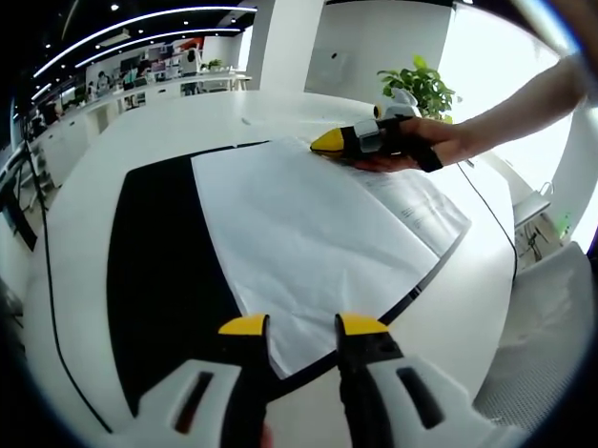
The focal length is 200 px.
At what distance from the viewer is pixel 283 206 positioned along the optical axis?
206 millimetres

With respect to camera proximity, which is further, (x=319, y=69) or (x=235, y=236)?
(x=319, y=69)

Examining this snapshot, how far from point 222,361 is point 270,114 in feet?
1.788

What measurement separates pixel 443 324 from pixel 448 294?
0.039 meters

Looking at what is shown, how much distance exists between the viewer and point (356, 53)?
83.78 inches

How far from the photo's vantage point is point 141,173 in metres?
0.222

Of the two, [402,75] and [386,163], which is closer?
[386,163]

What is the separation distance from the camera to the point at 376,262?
0.168 meters

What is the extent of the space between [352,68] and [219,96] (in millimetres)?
2713

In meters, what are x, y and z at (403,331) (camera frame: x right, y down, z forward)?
(0.083, 0.085, 0.127)

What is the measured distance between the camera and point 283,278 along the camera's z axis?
14.7cm

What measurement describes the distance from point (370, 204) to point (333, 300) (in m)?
0.131

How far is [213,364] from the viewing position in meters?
0.058

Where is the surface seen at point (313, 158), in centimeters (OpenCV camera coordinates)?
(2.1, -9.6, 28.4)

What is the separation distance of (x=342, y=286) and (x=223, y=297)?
0.090m

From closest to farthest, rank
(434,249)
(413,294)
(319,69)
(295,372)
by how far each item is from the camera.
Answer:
(295,372) → (413,294) → (434,249) → (319,69)

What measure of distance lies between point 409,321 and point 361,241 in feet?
0.287

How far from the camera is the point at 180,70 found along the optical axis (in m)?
2.791

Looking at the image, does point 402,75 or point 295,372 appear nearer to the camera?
point 295,372

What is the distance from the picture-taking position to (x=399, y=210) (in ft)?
0.747

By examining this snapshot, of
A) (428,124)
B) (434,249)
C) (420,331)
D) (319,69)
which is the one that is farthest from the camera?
(319,69)

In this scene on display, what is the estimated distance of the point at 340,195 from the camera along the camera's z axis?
230 millimetres

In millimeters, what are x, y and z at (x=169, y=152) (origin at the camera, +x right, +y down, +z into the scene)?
(-217, -118, 271)
